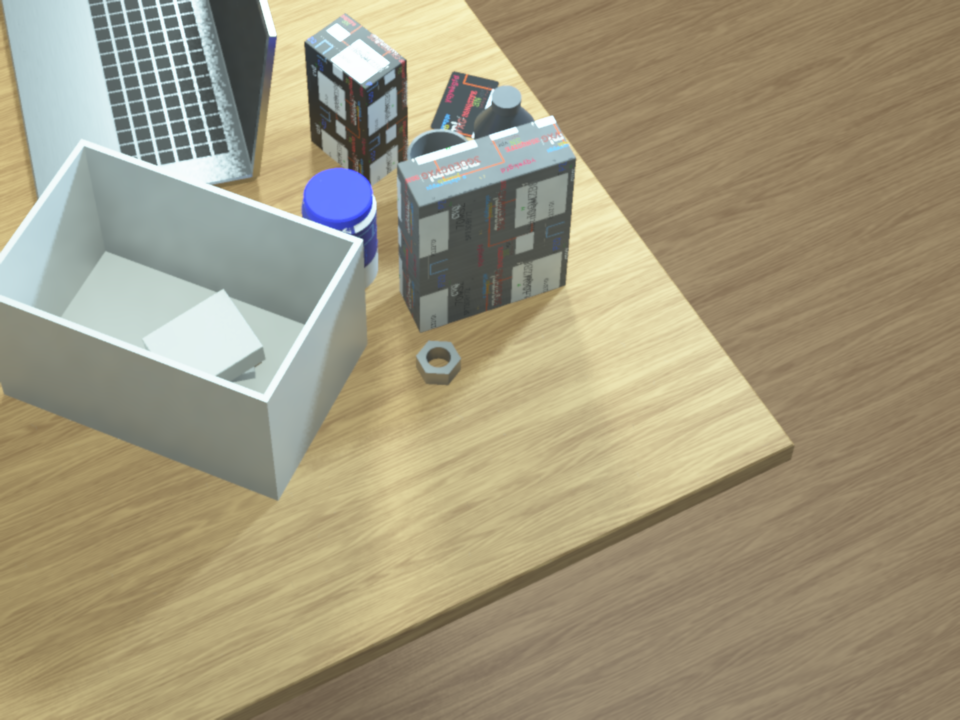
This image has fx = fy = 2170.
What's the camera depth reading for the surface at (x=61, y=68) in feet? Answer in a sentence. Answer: From the look of it, the surface at (x=61, y=68) is 7.8 feet from the camera.
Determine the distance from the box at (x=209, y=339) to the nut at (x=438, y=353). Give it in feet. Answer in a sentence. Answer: The distance separating the box at (x=209, y=339) and the nut at (x=438, y=353) is roughly 0.8 feet.
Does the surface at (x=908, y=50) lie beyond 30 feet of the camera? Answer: no
